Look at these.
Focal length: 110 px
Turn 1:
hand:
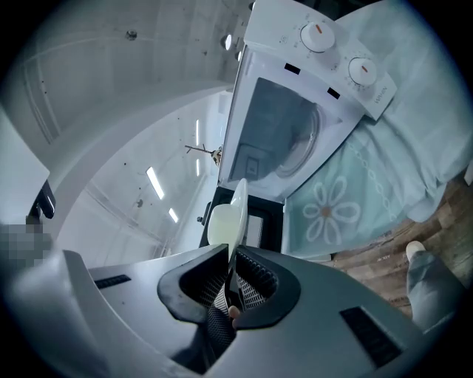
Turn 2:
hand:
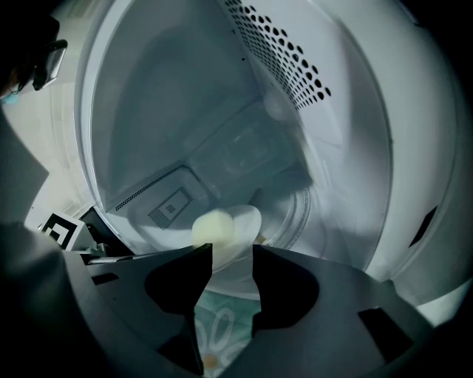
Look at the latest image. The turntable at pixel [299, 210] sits 0.13 m from the camera.
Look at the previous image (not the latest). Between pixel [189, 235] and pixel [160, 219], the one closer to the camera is pixel [160, 219].
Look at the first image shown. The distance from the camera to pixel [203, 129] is 3.41 m.
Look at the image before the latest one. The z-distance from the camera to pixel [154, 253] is 2.85 m.
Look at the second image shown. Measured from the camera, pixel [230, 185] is 0.32 m away.
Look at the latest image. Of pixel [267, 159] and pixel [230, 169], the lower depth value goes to pixel [267, 159].
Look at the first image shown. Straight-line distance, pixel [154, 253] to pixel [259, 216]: 4.42 m.
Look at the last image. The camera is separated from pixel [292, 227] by 0.11 m.
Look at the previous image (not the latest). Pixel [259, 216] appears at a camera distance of 0.34 m.
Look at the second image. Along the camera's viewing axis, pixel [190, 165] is 0.32 m out.
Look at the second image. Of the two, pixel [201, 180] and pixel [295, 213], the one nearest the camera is pixel [295, 213].
